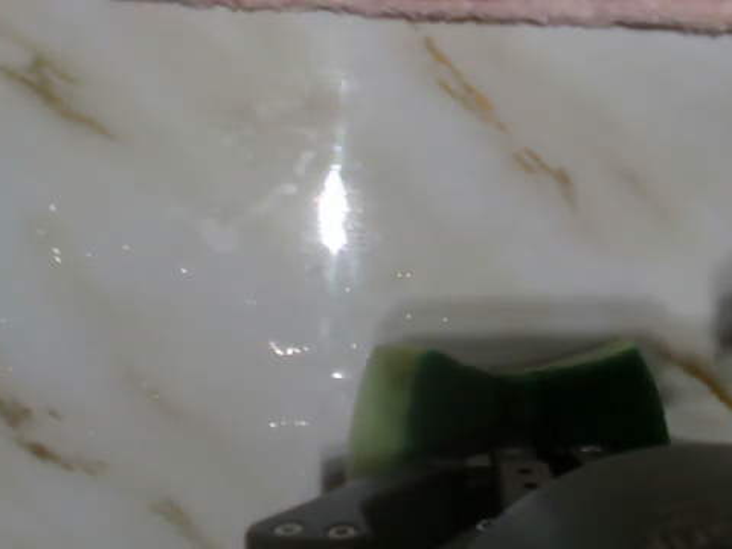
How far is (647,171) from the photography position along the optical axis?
0.23 meters

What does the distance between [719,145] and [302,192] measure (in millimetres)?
143

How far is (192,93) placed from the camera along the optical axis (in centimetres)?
23.2

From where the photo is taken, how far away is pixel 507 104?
0.759 ft

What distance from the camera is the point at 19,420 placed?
230mm

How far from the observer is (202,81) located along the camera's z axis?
0.23 m

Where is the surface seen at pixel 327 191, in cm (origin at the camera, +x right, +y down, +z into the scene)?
(-1.3, -2.8, 23.1)

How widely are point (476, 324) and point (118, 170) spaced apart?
128 millimetres

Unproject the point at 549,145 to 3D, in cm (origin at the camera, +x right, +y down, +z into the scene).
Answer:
(6.2, -4.4, 23.1)

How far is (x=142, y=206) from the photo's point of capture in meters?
0.23

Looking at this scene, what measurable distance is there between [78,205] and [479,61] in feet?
0.46

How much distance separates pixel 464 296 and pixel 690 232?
0.08 m

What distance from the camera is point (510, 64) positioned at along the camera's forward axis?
0.23 m

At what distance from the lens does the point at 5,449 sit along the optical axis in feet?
0.76

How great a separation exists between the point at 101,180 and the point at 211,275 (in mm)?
46

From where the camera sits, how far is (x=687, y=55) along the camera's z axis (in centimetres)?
23.1

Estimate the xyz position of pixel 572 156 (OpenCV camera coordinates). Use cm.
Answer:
(7.0, -4.0, 23.1)

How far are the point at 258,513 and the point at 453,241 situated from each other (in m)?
0.11
